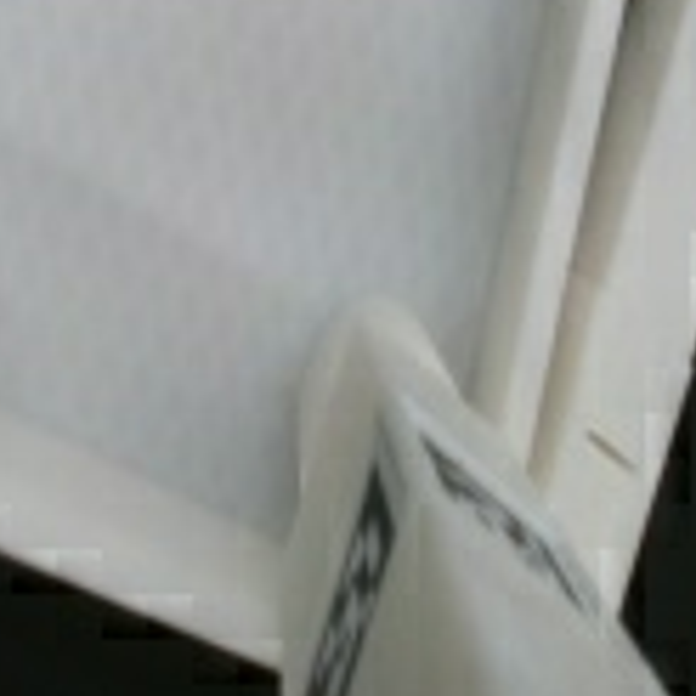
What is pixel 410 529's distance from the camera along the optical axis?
91mm

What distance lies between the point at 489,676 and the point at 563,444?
0.361 ft

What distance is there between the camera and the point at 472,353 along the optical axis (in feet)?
0.630

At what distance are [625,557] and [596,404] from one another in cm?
1.8

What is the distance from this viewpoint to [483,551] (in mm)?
86

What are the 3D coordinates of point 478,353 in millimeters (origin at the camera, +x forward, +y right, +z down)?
(192, 28, 1)

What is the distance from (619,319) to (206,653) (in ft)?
0.315

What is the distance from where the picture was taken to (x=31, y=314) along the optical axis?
0.185 meters

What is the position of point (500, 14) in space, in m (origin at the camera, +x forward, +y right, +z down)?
(0.186, 0.032, -0.039)

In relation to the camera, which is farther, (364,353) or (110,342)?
(110,342)

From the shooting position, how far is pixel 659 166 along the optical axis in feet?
0.539

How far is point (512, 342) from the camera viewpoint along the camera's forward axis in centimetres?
17.2

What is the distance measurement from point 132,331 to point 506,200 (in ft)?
0.258

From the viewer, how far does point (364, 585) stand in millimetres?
101

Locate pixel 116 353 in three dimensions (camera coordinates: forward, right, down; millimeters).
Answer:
(187, -47, 1)

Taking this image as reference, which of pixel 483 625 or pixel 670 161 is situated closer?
pixel 483 625

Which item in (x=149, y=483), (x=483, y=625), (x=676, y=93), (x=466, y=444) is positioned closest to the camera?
(x=483, y=625)

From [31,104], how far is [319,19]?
0.056 meters

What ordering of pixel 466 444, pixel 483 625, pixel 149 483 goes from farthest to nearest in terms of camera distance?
pixel 149 483 > pixel 466 444 > pixel 483 625

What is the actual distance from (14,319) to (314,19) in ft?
0.224

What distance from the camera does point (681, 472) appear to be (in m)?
0.199

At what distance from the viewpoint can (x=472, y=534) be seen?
0.288ft
